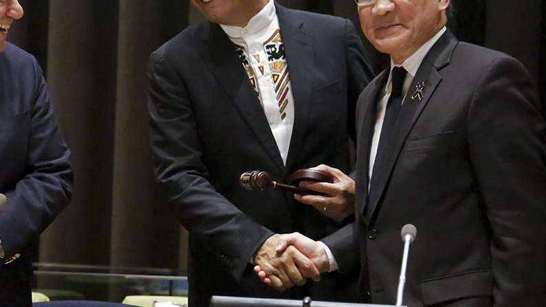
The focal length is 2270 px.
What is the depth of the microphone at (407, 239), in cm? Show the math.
Opposite edges: (412, 224), (396, 305)
True span across the view ≈ 13.1 cm
Apparent span = √((412 − 396)² + (305 − 224)²) = 83 px
Distance from the camera = focal length × true span ÷ apparent span = 2270 × 13.1 ÷ 83 = 358.3 cm
